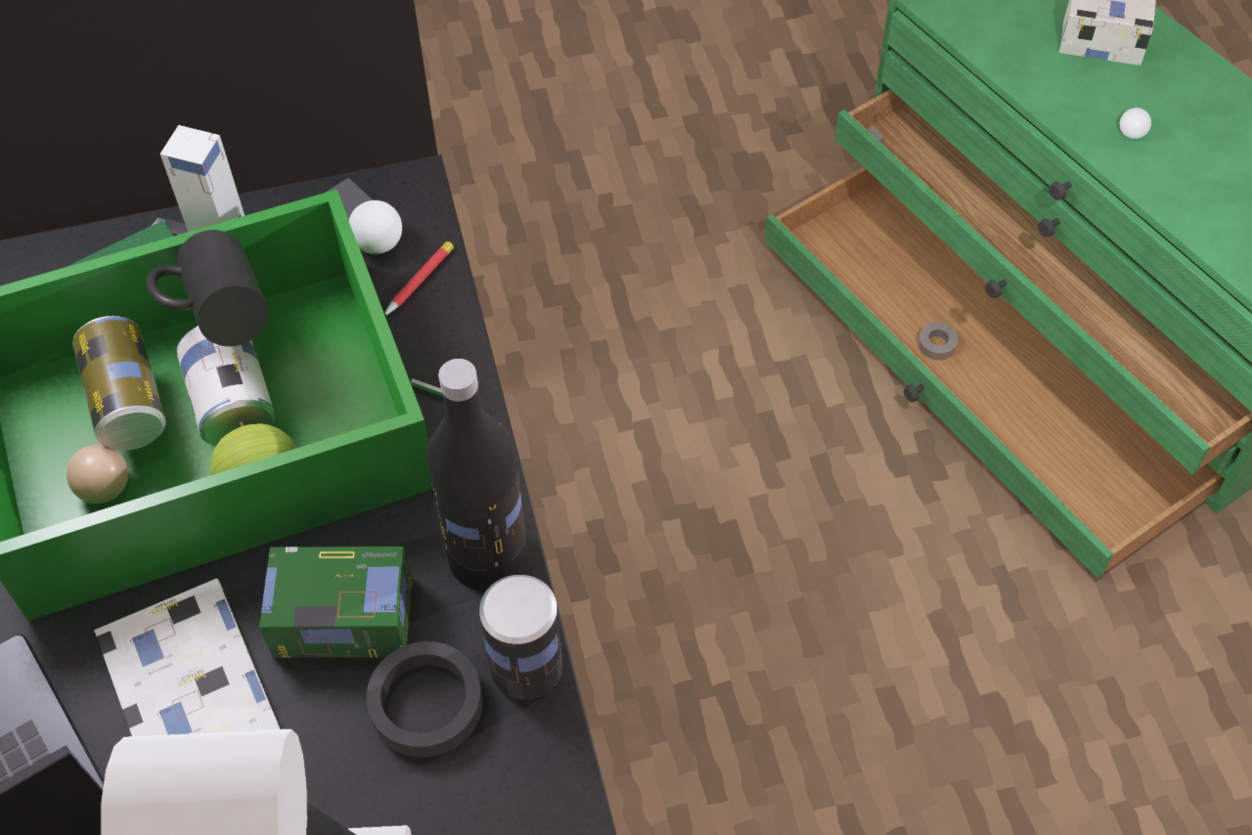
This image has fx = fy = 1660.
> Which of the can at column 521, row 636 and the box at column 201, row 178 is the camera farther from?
box
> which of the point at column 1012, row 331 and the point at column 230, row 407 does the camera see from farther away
point at column 1012, row 331
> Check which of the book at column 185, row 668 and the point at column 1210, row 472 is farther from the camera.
point at column 1210, row 472
